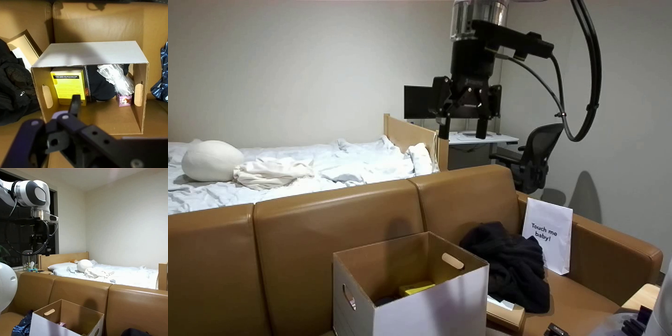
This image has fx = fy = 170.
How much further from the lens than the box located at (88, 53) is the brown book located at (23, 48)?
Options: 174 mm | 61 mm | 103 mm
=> 103 mm
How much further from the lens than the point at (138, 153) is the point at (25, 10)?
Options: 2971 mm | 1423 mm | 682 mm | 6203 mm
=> 682 mm
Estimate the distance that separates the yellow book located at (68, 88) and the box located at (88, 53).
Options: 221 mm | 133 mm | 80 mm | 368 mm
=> 221 mm
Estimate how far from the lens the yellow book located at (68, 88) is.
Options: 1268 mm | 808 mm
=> 808 mm
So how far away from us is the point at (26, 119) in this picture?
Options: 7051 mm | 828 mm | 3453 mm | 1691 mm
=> 828 mm
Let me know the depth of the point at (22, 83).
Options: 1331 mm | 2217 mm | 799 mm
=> 799 mm
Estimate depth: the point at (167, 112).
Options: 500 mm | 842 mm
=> 842 mm
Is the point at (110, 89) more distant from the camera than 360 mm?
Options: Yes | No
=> Yes
